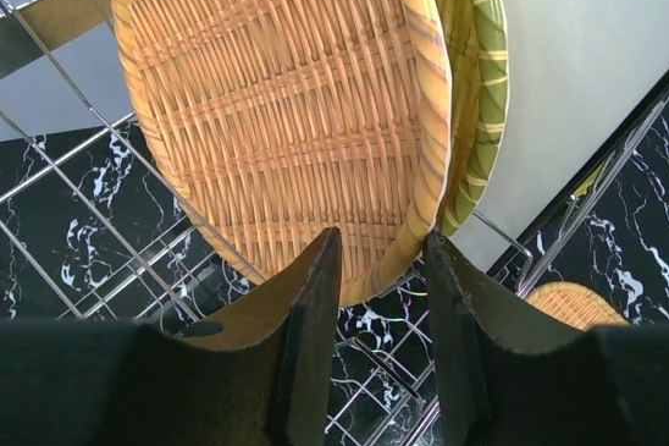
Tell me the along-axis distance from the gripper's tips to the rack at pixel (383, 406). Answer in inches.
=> 2.3 in
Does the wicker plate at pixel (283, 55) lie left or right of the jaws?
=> left
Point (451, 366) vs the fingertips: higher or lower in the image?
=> lower
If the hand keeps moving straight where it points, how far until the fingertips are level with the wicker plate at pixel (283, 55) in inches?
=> 2.7 in
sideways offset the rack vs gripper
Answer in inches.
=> 0.3 in to the left
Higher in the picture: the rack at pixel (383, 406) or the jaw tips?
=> the jaw tips
